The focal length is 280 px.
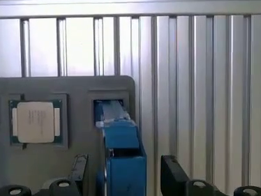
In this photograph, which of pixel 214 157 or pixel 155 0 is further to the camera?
pixel 214 157

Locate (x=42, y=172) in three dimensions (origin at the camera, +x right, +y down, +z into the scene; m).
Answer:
(-0.094, 0.079, 0.293)

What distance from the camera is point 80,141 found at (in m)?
0.291

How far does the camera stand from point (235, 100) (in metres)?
0.309

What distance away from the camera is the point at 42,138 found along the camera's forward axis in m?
0.274

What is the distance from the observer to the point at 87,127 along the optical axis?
29.0cm

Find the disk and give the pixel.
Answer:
[122,145]

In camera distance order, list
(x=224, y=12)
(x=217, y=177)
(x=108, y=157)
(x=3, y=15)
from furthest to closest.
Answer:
1. (x=217, y=177)
2. (x=224, y=12)
3. (x=3, y=15)
4. (x=108, y=157)

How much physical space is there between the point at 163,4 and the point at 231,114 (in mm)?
140

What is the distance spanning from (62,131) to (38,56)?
0.275 feet

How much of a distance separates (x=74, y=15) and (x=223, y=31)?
0.160 meters

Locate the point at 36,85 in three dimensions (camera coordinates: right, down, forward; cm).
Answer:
(-9.9, -1.3, 28.0)

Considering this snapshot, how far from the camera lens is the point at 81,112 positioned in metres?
0.287

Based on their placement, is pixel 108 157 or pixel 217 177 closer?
pixel 108 157

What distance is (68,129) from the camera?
0.283m

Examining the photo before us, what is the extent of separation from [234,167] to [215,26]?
0.507ft

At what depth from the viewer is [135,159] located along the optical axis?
0.141 meters

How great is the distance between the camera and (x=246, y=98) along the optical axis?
0.311 metres
